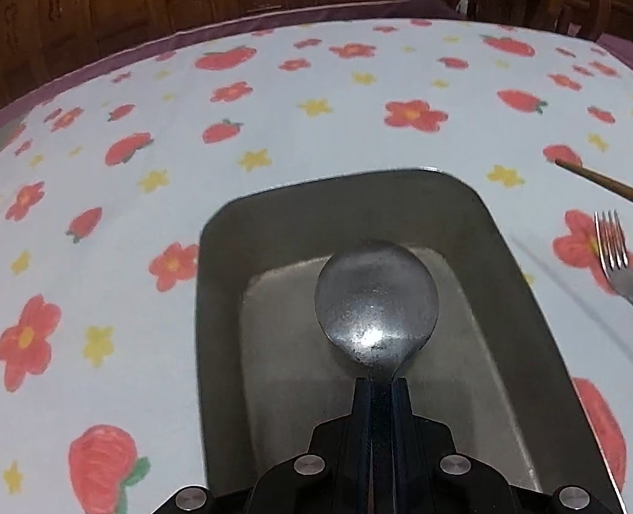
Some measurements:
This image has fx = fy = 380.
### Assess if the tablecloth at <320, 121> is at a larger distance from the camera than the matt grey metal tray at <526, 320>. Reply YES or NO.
YES

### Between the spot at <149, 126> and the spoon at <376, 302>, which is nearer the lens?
the spoon at <376, 302>

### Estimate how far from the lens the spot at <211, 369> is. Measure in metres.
approx. 0.131m

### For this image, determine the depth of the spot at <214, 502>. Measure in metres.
approx. 0.066m

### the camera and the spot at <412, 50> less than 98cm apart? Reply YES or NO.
YES

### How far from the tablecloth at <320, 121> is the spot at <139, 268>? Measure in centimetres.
approx. 18.2cm

